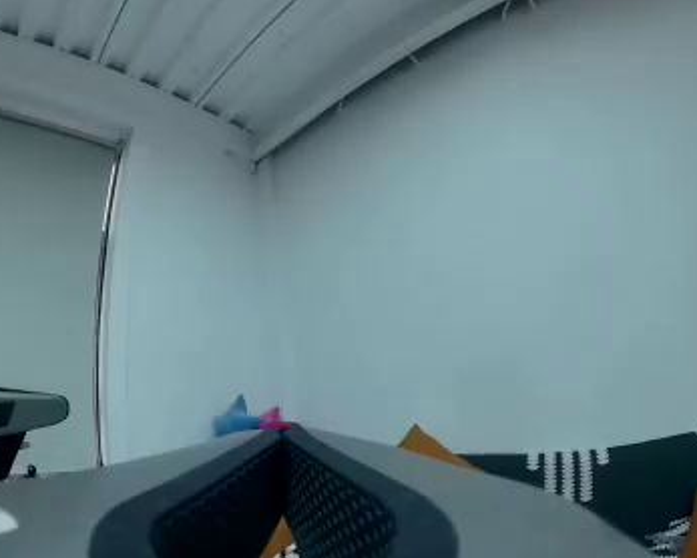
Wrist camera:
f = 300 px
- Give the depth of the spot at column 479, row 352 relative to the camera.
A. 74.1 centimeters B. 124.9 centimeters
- B.
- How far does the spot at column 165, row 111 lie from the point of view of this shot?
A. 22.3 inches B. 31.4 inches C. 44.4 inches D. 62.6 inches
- D.
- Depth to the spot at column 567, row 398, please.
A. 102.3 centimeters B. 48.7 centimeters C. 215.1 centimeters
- A.
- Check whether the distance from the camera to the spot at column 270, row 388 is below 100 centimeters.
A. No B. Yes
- A.
